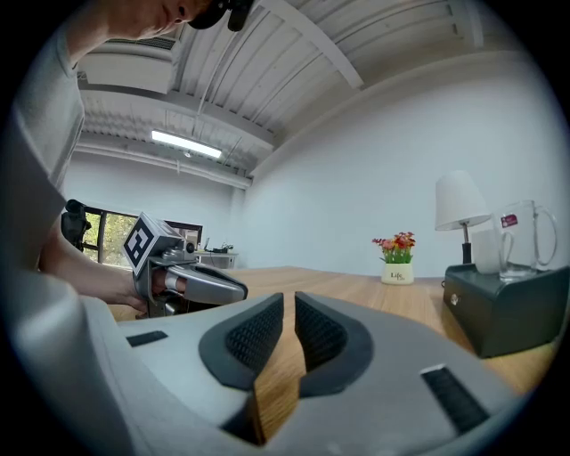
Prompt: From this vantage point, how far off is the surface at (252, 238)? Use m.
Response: 2.567 m

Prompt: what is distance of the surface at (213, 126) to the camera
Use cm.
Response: 205.5 cm

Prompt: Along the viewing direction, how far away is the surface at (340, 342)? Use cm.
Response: 5.2 cm

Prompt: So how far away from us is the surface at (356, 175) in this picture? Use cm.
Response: 116.4 cm

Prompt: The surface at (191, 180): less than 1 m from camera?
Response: no

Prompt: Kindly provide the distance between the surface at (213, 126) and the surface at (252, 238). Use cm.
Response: 232.7 cm

